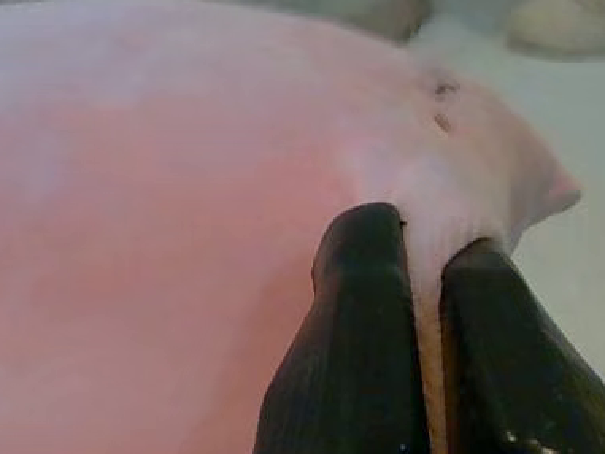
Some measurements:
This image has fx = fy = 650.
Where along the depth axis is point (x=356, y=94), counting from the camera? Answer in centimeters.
Close to 15 cm.
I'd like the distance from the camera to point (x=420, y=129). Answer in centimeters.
Approximately 13 cm.
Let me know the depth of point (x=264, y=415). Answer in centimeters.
It's about 7 cm away.
